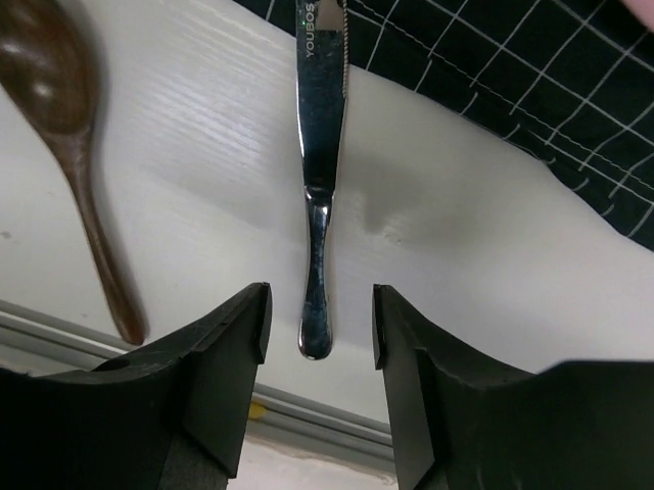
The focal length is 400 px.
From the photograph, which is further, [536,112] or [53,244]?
[53,244]

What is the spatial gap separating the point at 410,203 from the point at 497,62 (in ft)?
0.186

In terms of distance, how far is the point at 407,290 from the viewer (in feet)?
0.597

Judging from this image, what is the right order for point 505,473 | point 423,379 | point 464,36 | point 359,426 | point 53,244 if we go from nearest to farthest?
point 505,473 < point 423,379 < point 464,36 < point 53,244 < point 359,426

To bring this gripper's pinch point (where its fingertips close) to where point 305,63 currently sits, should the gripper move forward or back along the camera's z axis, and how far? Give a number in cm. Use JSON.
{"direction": "back", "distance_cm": 2.2}

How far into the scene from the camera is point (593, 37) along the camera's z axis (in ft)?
0.390

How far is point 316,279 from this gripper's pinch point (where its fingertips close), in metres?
0.027

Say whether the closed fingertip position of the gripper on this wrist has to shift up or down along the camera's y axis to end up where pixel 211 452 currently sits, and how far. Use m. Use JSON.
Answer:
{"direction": "down", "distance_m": 0.028}

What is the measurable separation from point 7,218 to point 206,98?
0.109 meters

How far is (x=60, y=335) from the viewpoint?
211mm

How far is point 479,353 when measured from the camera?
0.280ft

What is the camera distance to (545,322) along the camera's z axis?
18.9cm

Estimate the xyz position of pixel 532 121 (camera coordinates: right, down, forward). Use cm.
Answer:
(6.6, -4.1, 13.4)

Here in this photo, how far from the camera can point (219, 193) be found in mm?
158

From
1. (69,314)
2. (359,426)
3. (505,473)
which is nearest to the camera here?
(505,473)

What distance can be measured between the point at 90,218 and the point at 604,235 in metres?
0.206

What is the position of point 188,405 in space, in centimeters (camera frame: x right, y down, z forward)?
(-2.8, 3.1, 7.6)

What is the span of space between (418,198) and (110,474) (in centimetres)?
12.8

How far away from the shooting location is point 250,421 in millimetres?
249

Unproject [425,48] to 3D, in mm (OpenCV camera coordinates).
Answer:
(28, -61, 125)

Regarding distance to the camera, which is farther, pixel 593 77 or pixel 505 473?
pixel 593 77

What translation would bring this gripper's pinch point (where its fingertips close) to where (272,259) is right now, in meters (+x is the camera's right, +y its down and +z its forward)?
(-0.022, -0.011, 0.026)

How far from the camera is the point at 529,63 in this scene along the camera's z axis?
0.408 feet

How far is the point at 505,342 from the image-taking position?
19.8cm

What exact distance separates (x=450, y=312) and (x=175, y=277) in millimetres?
129

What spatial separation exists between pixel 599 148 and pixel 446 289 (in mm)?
81

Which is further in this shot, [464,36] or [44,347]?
[44,347]
